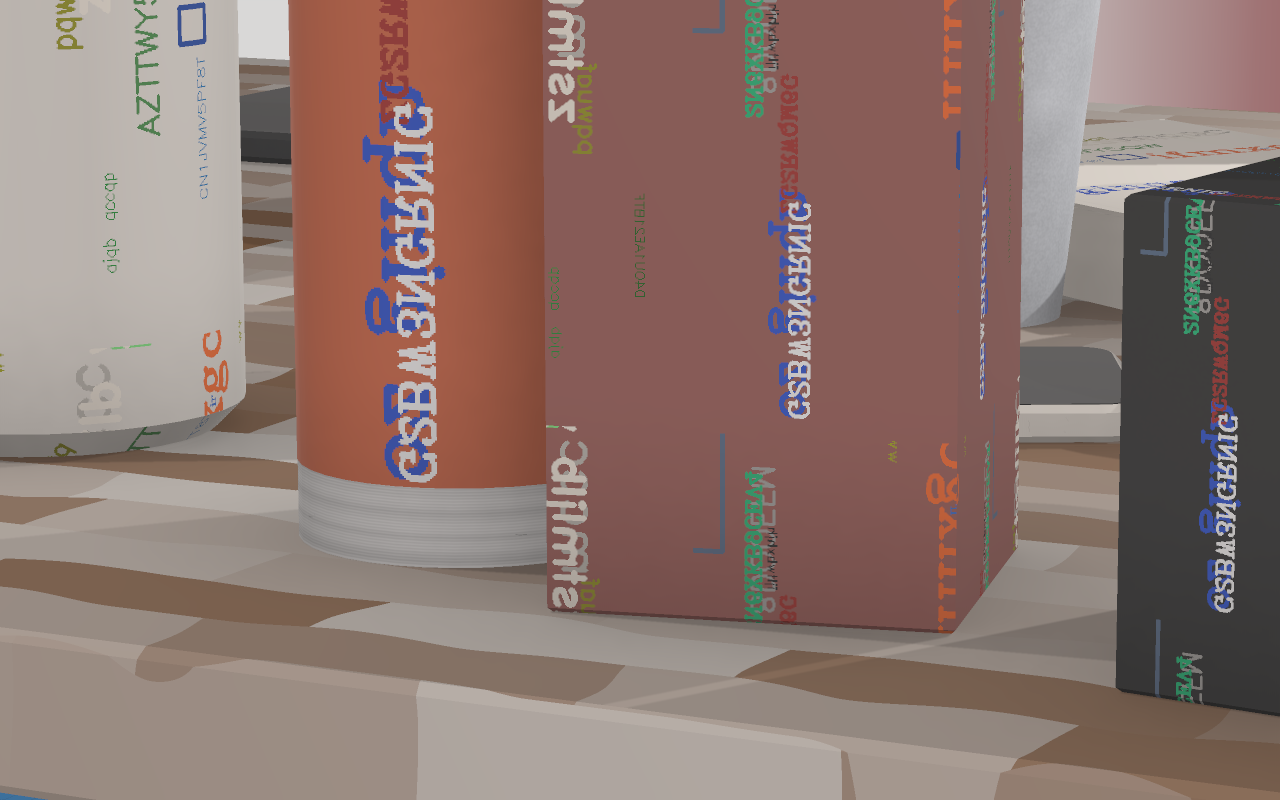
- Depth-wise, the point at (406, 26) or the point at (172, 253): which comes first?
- the point at (406, 26)
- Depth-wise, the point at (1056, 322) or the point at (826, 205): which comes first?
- the point at (826, 205)
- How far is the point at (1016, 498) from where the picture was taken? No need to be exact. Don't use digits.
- seventy-eight centimetres
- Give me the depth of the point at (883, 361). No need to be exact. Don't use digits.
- seventy-one centimetres
